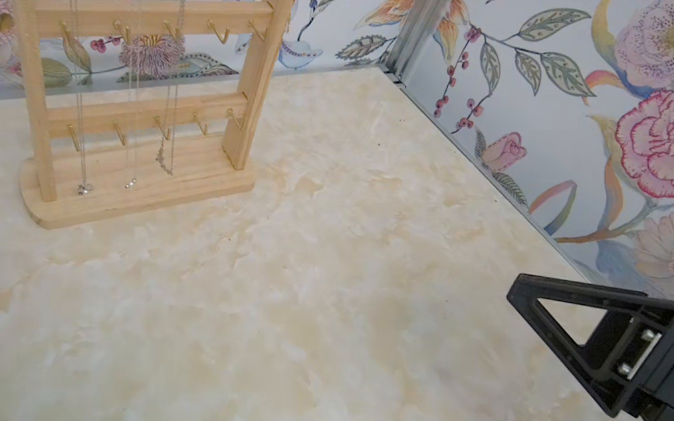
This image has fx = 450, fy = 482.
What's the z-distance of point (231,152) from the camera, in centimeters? About 51 cm.
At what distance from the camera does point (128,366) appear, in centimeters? About 33 cm.
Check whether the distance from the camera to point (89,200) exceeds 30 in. No.
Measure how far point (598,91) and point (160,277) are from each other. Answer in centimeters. About 61 cm.
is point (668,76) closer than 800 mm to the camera Yes.
